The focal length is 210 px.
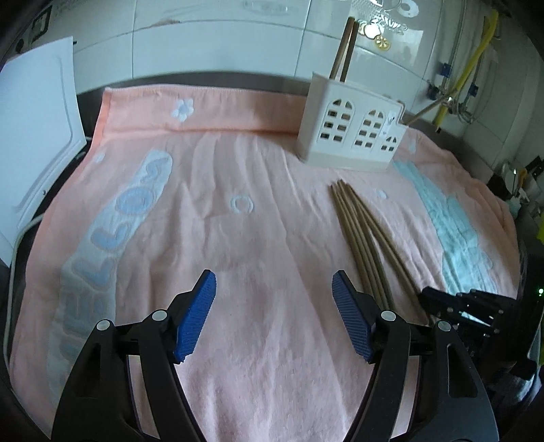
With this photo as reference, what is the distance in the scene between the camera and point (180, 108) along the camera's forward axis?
1.054ft

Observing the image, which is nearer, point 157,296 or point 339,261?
point 157,296

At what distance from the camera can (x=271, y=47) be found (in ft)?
0.97

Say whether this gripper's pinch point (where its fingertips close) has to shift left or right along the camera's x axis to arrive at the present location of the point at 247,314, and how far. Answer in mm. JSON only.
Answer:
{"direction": "left", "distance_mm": 21}

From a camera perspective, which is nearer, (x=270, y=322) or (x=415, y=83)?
(x=270, y=322)

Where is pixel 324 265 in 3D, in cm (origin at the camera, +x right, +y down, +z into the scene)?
(5.0, 4.5, 20.2)

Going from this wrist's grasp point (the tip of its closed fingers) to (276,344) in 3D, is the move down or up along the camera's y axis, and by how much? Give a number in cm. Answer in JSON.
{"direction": "down", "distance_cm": 6.3}

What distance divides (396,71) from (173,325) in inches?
22.62

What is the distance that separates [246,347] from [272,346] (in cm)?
2.0

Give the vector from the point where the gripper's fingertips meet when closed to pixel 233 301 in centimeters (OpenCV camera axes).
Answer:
(-3.4, 3.3, 3.2)

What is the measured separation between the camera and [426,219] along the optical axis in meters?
0.29

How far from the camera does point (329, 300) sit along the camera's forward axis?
17.6cm

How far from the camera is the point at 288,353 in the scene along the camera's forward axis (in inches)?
5.49

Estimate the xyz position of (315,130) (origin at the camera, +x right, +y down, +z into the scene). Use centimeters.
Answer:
(6.2, -13.4, 29.0)

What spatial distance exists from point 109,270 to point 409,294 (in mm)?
314

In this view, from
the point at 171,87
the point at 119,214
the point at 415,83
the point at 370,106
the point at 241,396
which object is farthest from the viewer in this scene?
the point at 415,83

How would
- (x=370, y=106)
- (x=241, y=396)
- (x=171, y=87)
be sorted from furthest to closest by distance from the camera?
(x=171, y=87) → (x=370, y=106) → (x=241, y=396)

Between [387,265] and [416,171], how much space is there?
0.35 metres

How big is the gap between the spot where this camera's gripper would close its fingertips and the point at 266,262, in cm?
6.3

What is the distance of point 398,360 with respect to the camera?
0.05m

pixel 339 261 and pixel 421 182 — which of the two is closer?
pixel 339 261

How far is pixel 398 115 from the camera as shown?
10.70 inches

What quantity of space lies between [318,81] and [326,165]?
0.460 ft

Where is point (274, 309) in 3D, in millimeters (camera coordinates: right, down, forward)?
(1, 74, 164)

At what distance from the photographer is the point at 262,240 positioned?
20.9cm

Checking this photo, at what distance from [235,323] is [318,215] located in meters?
0.16

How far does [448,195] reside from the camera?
1.250 ft
